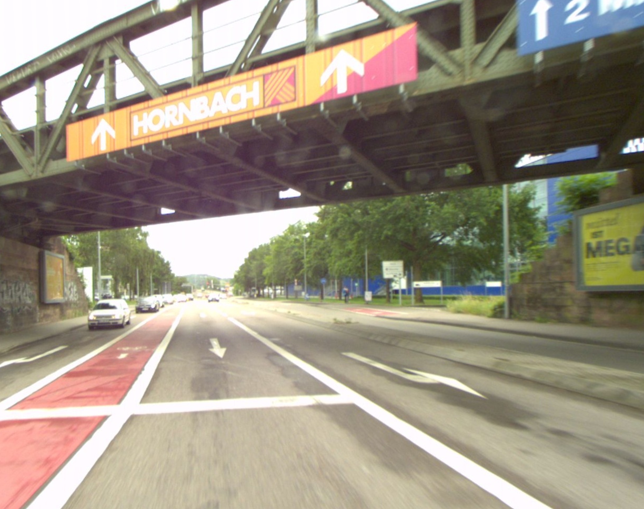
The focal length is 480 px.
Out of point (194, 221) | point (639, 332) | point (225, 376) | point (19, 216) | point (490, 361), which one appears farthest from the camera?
point (194, 221)

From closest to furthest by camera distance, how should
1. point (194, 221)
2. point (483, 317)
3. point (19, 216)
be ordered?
point (19, 216), point (194, 221), point (483, 317)

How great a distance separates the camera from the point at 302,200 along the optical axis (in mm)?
20222

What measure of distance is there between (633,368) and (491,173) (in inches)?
293

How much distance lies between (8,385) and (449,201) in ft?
119

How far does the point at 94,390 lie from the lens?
25.2ft

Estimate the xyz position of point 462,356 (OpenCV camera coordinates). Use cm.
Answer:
(266, 209, 1041)

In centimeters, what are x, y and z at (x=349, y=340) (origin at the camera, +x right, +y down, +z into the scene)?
(64, 260, 1482)

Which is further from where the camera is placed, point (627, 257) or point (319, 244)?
point (319, 244)

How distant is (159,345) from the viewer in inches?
586

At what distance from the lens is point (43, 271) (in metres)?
22.5

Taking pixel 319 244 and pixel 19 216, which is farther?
pixel 319 244

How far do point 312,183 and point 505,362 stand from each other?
10.5m

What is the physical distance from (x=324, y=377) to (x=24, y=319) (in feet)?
57.8

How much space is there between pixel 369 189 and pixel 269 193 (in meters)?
4.52

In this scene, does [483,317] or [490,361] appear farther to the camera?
[483,317]

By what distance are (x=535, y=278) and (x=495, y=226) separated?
19256 mm

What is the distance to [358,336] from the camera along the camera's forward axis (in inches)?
618

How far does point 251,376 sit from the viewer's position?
8795 mm

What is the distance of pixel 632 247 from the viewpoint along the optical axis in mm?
17049

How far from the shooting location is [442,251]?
41356mm

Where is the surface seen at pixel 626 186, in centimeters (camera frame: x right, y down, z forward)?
(916, -203, 1782)

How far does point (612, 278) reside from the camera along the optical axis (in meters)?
17.8
